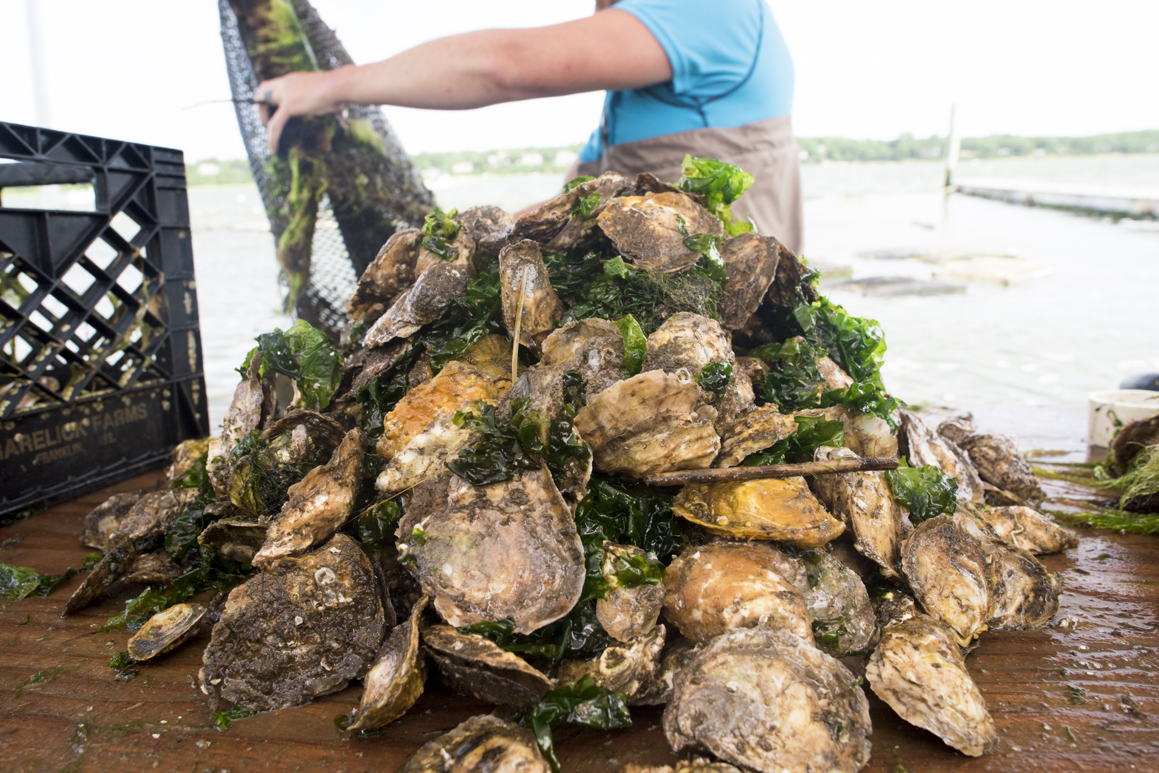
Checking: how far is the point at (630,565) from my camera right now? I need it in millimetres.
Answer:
In camera coordinates, the point at (630,565) has a depth of 363 mm.
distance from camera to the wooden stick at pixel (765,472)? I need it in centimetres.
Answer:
Along the camera's viewing axis, the wooden stick at pixel (765,472) is 38.4 cm out.
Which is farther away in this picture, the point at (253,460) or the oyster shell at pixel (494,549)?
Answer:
Between the oyster shell at pixel (494,549) and the point at (253,460), the one that lies farther from the camera is the point at (253,460).
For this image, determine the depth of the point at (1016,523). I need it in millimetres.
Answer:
The point at (1016,523) is at a depth of 497 mm.
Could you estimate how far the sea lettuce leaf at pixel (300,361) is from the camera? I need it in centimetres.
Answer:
The estimated depth of the sea lettuce leaf at pixel (300,361) from the camera is 49.3 cm.
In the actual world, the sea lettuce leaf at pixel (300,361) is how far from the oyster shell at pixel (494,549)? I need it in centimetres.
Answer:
Taking depth into account, the sea lettuce leaf at pixel (300,361) and the oyster shell at pixel (494,549) are 21.1 cm apart.
